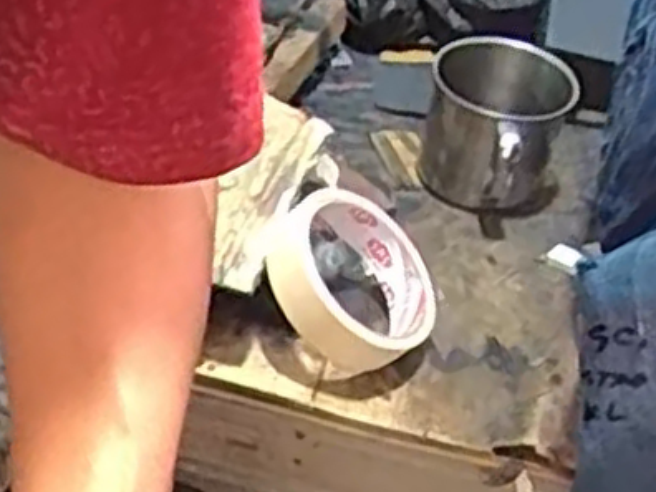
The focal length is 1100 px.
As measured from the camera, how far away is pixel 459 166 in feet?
2.220

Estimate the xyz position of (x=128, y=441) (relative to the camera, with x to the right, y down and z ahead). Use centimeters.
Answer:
(-6.3, 6.2, 34.1)

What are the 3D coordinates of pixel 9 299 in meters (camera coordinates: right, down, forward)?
(-0.108, 0.018, 0.367)

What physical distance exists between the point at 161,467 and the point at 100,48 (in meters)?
0.134

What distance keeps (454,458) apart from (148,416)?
0.223 metres

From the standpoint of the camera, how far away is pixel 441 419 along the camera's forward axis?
53.2 cm

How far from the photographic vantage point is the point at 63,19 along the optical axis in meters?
0.316

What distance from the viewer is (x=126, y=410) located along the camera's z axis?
346 millimetres

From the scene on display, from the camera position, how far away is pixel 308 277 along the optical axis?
519mm

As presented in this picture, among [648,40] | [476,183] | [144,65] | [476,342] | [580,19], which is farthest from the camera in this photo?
[580,19]

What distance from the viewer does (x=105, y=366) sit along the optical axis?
34.1cm

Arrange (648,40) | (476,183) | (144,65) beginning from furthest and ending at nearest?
(476,183) > (648,40) > (144,65)

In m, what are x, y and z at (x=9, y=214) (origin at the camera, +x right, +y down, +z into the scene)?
(-0.109, -0.011, 0.374)

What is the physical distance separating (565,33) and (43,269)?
562mm

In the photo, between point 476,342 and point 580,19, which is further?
point 580,19

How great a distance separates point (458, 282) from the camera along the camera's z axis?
0.624 m

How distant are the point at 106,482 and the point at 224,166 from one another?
0.343 feet

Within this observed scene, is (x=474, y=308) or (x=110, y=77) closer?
(x=110, y=77)

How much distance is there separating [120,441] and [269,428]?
23.0 cm

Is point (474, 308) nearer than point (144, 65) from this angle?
No

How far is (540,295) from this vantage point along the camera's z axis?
2.016ft

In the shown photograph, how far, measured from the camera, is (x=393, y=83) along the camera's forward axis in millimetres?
815

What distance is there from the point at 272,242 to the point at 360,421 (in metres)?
0.097
